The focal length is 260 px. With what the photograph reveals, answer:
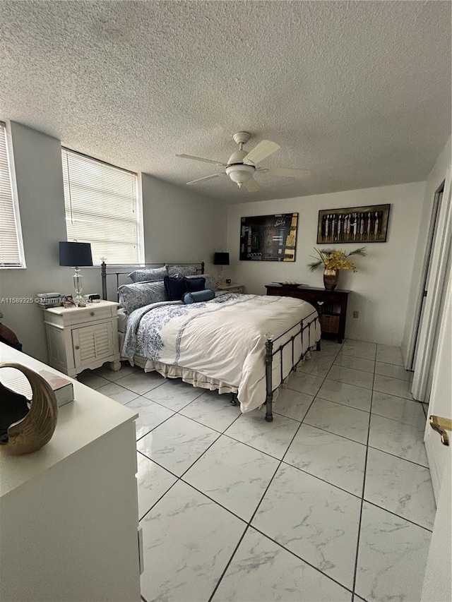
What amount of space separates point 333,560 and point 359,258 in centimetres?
402

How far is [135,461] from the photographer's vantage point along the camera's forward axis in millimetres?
812

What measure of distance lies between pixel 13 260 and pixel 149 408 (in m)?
1.99

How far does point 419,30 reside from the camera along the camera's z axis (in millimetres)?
1344

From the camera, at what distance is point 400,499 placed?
1464 millimetres

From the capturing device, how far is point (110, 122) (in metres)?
2.31

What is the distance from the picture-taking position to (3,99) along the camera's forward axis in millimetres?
2010

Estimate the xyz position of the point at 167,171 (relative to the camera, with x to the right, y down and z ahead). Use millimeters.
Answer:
(-814, -1816, 3564)

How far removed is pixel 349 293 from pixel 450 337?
2762 mm

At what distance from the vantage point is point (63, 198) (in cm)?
282

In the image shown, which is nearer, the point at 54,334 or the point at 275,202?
the point at 54,334

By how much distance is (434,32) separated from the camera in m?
1.35

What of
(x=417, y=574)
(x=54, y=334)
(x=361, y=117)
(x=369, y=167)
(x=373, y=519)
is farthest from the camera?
(x=369, y=167)

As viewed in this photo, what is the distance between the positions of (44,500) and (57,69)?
7.78 feet

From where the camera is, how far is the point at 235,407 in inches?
92.4

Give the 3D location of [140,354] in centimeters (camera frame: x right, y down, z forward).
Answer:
(-96, 60, 285)

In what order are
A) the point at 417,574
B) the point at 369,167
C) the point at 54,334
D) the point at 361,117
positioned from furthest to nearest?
the point at 369,167 → the point at 54,334 → the point at 361,117 → the point at 417,574

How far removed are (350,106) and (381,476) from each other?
266cm

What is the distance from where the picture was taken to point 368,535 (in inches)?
50.2

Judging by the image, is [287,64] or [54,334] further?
[54,334]

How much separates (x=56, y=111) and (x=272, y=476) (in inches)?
129

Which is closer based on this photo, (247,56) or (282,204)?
(247,56)

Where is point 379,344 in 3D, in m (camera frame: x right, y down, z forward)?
(2.48, 0.71, 4.12)
